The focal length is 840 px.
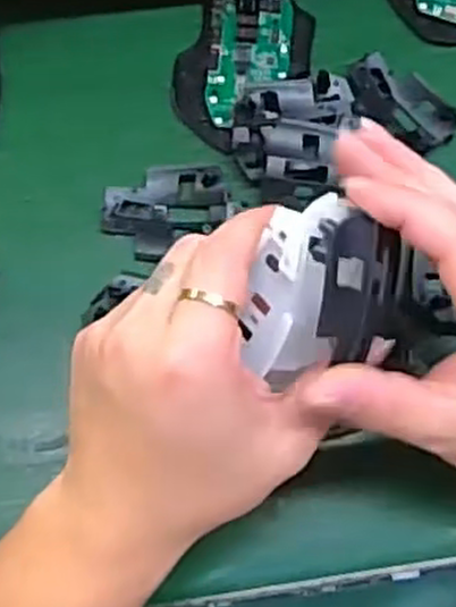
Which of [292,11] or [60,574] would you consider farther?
[292,11]

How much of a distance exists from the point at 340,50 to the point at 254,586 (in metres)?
0.290

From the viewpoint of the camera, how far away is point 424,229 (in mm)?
293

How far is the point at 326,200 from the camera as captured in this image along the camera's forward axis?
1.009 ft

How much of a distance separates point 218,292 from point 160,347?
2.8 centimetres

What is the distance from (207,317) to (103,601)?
111mm

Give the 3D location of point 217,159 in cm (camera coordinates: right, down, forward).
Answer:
(-0.6, -8.0, 45.7)

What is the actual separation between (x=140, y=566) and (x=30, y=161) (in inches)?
9.33

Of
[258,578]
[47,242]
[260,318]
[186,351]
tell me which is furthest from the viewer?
[47,242]

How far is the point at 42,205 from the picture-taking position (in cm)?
44.8

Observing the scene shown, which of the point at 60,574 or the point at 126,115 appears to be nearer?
the point at 60,574

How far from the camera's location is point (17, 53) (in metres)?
0.473

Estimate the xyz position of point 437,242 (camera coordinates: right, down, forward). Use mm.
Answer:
(73, -22, 291)

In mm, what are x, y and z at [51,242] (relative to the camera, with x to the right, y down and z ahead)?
(-93, -33, 442)

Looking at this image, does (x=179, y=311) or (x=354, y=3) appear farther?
(x=354, y=3)

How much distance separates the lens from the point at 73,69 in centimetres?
47.1

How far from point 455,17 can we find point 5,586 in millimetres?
375

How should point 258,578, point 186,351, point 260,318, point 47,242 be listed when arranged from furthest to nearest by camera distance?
point 47,242 → point 258,578 → point 260,318 → point 186,351

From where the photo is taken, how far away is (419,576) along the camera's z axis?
39.6 cm

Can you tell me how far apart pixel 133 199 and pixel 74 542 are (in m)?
0.195

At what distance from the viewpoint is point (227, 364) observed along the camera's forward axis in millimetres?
292

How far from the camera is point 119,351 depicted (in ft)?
0.982

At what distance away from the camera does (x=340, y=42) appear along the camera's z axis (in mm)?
473
